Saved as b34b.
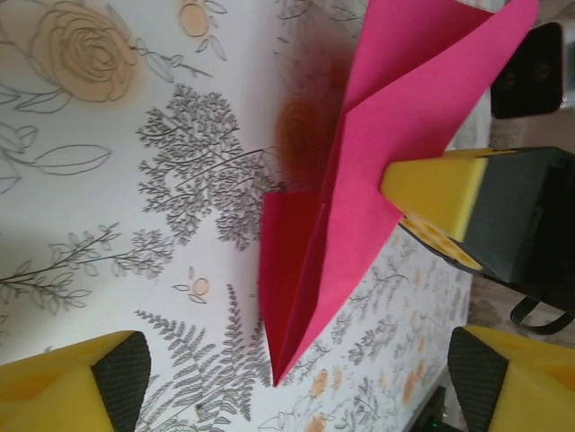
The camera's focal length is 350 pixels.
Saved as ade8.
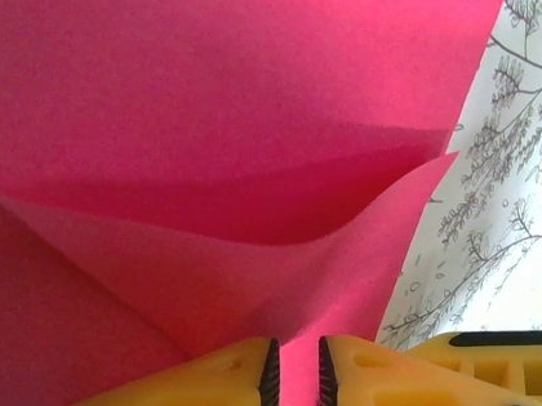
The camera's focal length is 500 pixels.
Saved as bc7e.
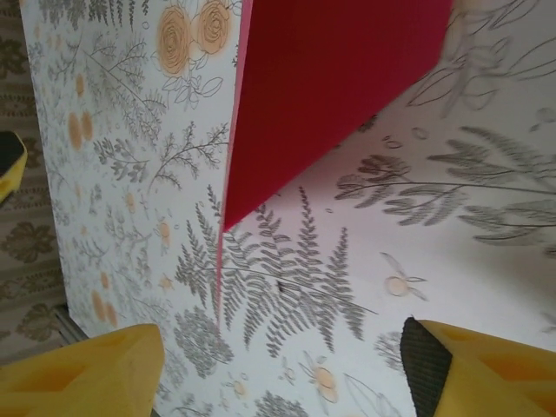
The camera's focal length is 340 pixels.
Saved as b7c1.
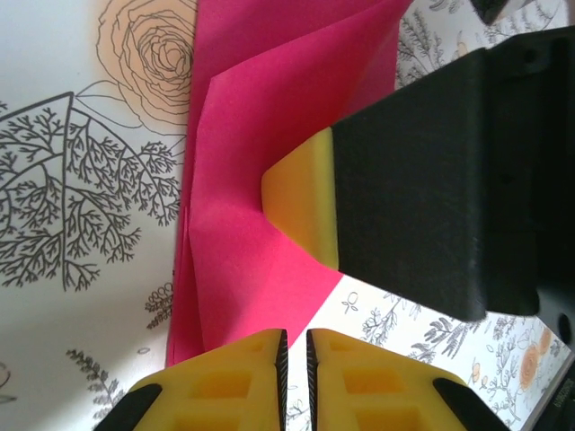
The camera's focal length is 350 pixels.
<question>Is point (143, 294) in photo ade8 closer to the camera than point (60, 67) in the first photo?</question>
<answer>Yes.</answer>
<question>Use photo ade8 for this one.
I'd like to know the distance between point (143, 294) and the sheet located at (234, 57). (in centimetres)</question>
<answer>Approximately 3.3 cm.</answer>
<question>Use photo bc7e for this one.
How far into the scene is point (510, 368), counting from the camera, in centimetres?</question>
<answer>Approximately 7.1 cm.</answer>
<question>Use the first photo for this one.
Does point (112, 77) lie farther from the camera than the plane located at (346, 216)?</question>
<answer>No.</answer>
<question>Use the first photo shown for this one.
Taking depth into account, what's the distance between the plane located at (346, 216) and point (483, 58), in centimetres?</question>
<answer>Approximately 8.9 cm.</answer>
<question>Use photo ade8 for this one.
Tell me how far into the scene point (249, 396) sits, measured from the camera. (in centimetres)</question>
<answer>Approximately 6.9 cm.</answer>
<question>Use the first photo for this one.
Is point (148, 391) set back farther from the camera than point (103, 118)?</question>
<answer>Yes.</answer>
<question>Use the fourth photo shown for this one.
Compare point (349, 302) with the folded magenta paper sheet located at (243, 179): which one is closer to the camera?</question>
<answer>The folded magenta paper sheet located at (243, 179).</answer>
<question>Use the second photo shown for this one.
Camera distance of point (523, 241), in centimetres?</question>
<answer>Approximately 19.3 cm.</answer>
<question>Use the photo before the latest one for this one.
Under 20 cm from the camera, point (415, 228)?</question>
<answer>Yes.</answer>
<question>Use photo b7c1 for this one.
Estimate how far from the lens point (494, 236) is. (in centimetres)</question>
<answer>Approximately 8.0 cm.</answer>
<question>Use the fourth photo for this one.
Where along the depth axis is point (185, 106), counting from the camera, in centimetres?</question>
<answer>Approximately 10.0 cm.</answer>
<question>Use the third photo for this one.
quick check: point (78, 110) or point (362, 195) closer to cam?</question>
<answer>Point (362, 195).</answer>
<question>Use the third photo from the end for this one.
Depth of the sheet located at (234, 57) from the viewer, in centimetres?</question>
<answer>Approximately 6.3 cm.</answer>
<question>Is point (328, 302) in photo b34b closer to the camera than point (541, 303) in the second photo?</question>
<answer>Yes.</answer>
